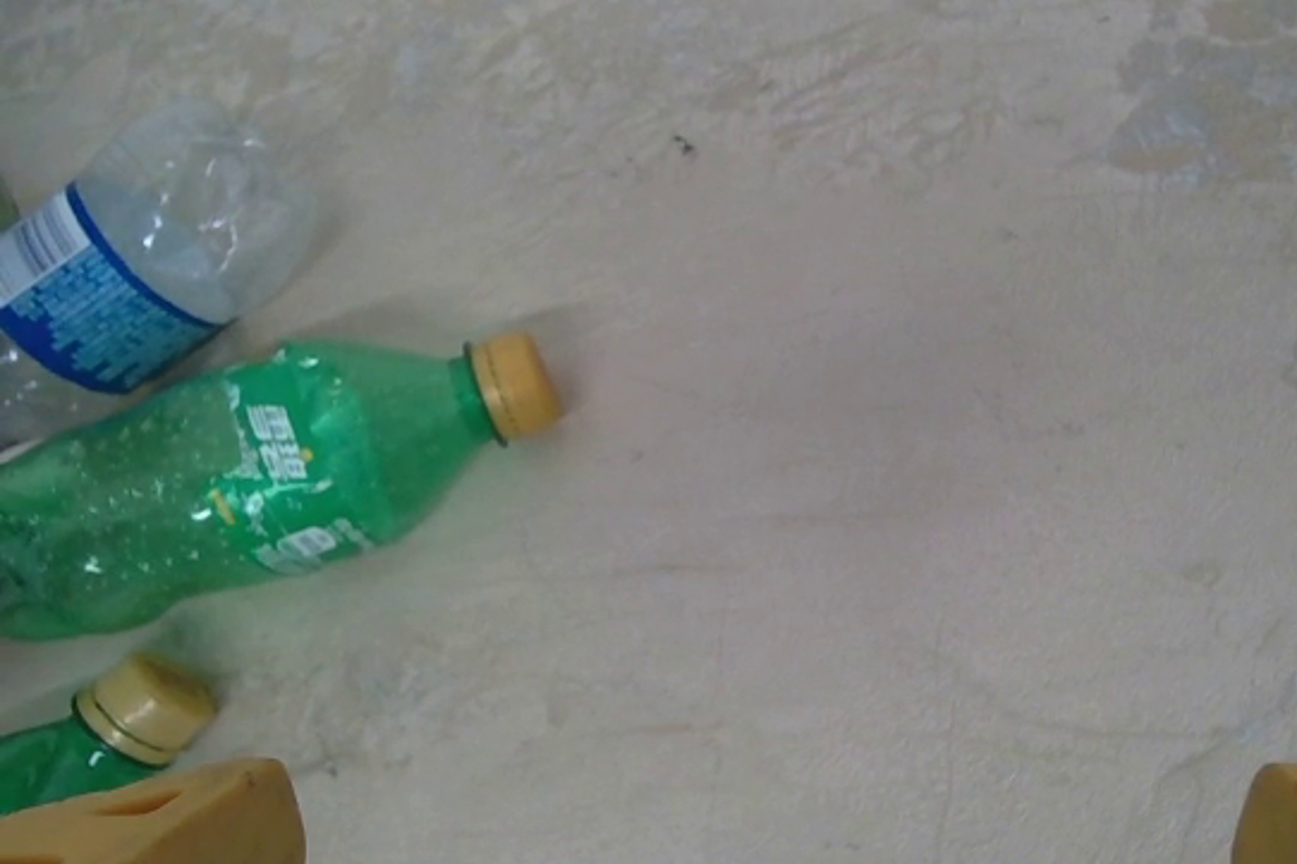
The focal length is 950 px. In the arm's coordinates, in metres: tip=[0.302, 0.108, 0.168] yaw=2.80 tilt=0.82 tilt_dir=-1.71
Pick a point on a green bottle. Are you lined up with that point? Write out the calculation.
Green bottle: pixel (273, 467)
Going straight down, the gripper lands at: (899, 801)
Offset right in the picture ≈ -0.153 m
Offset up in the picture ≈ 0.080 m
Picture right, in the arm's axes = (cos(yaw), sin(yaw)) = (cos(2.80), sin(2.80)) = (-0.942, 0.335)
Picture up, in the arm's axes = (-sin(yaw), cos(yaw)) = (-0.335, -0.942)
Move = offset right × picture right + offset up × picture up = -0.153 × (-0.942, 0.335) + 0.080 × (-0.335, -0.942) = (0.117, -0.127) m
Target = tip + move = (0.302, 0.108) + (0.117, -0.127) = (0.419, -0.019) m
Distance to move = √(0.117² + (-0.127)²) = 0.173 m
Lined up (within 0.02 m)? 0.173 ≥ 0.02, so no
